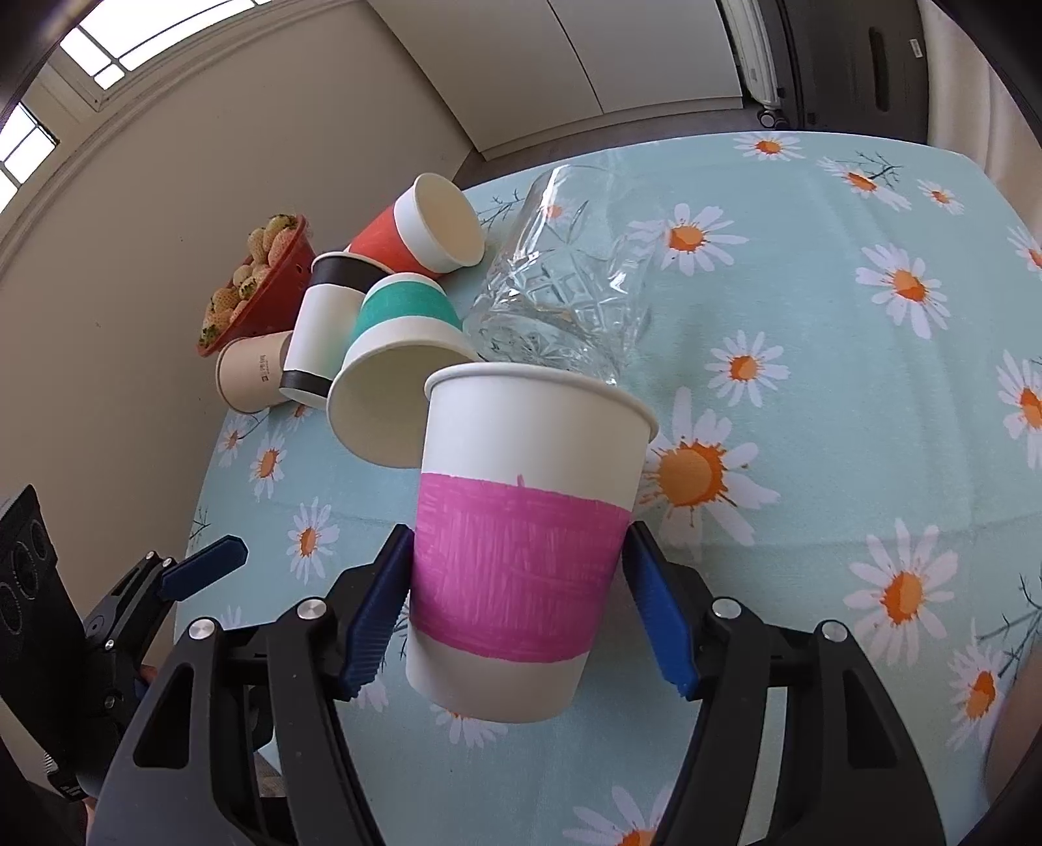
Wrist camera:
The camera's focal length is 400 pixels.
in the image, relative to the beige mug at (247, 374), is the pink-banded white paper cup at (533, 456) left or right?
right
Is the pink-banded white paper cup narrow enough for gripper fingers that max out at 0.03 metres? Reply YES or NO.
NO
Does the pink-banded white paper cup lie closer to the camera than the beige mug, or farther from it?
closer
